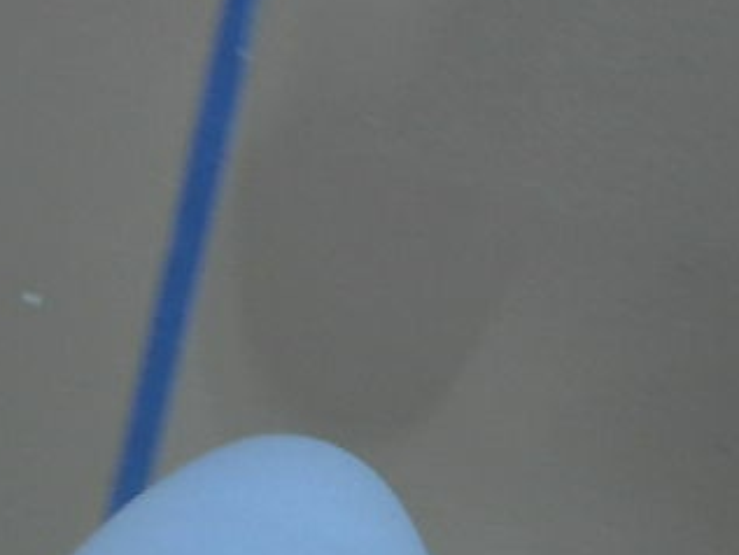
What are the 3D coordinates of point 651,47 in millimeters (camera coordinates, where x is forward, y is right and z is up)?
(247, 66, 53)

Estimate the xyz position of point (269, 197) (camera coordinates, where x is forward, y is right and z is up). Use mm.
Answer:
(270, -25, 20)

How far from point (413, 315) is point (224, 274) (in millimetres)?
50

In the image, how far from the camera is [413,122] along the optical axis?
261 mm

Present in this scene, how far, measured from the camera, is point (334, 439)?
0.274 meters

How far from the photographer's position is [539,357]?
260 millimetres

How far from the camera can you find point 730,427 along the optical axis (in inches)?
9.96

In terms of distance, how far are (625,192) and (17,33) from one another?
16.1cm

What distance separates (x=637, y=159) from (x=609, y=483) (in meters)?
0.078

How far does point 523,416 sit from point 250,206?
0.280ft

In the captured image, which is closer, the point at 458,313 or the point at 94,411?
the point at 458,313

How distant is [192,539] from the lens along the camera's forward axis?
0.145 metres

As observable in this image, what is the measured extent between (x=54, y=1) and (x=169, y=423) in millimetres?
114

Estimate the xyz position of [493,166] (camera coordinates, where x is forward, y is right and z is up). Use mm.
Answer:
(258, 30, 27)

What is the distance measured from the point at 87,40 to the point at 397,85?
0.082 m

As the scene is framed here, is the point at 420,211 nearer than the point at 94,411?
Yes

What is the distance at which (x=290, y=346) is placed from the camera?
273 millimetres

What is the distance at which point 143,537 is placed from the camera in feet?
0.485

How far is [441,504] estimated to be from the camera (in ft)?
0.884

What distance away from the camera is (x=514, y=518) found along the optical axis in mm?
266
